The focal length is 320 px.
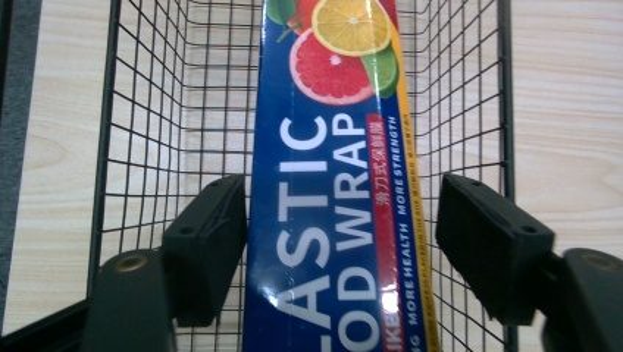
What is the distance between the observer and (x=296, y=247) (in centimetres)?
8.0

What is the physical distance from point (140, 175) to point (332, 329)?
6.33 inches

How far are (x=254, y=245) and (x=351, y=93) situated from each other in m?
0.06

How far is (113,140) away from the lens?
0.624ft

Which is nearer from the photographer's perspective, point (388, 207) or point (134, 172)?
point (388, 207)

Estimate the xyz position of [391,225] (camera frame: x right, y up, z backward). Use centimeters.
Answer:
(2.2, -1.3, -8.8)

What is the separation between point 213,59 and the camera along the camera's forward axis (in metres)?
0.20

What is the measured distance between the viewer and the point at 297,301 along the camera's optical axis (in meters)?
0.08

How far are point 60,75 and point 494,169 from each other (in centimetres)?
27.4

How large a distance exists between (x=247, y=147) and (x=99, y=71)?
0.10 meters

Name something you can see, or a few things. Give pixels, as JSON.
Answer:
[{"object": "black wire basket", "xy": [147, 110]}]

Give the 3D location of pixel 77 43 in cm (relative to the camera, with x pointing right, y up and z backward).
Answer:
(-14.3, 8.2, -19.3)

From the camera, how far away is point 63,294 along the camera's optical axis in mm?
186

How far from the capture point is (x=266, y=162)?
90 mm

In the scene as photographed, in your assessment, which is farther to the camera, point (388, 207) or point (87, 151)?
point (87, 151)

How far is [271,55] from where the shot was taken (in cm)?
10.6

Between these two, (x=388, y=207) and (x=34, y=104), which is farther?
(x=34, y=104)

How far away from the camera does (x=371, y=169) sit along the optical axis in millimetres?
93
